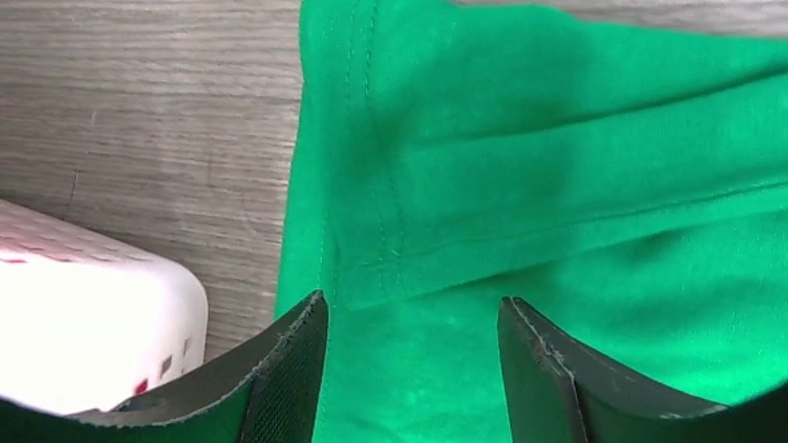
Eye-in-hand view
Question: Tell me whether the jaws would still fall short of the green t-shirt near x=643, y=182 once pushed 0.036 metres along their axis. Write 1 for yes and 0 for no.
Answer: 0

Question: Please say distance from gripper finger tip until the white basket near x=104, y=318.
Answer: Around 0.081 metres, I'd say.

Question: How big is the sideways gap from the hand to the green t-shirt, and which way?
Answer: For the green t-shirt: 0.058 metres right.

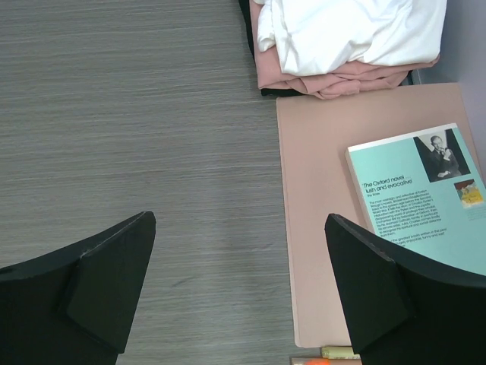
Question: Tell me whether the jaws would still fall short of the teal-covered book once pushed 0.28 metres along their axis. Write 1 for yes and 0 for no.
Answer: 0

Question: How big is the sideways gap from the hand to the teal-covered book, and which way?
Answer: For the teal-covered book: 0.197 metres right.

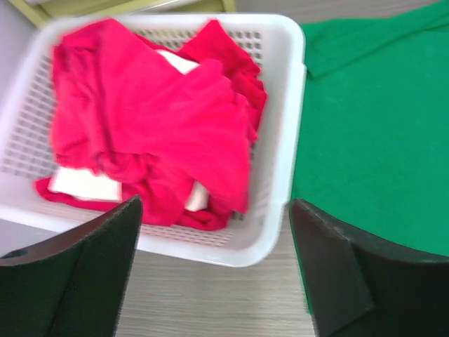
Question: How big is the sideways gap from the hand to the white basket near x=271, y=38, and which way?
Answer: For the white basket: 0.058 metres right.

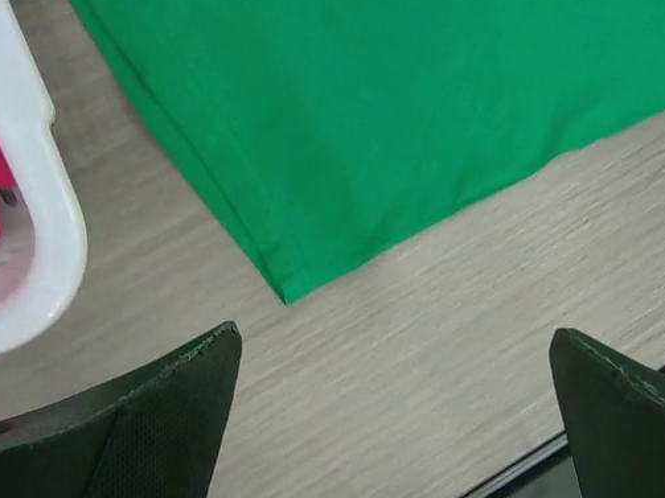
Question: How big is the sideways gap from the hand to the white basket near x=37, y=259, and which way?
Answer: For the white basket: 0.109 metres left.

